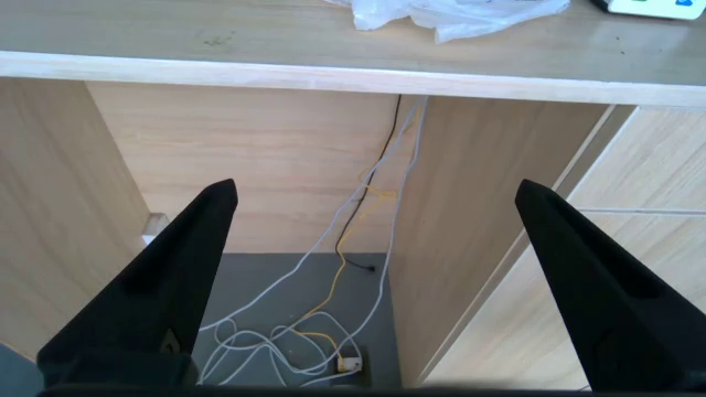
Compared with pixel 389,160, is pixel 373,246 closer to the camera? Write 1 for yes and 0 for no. 0
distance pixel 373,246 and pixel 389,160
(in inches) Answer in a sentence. The distance of pixel 373,246 from pixel 389,160 is about 15.2 in.
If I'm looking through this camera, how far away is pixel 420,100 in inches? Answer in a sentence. Seen from the camera, pixel 420,100 lies at a depth of 32.3 in.
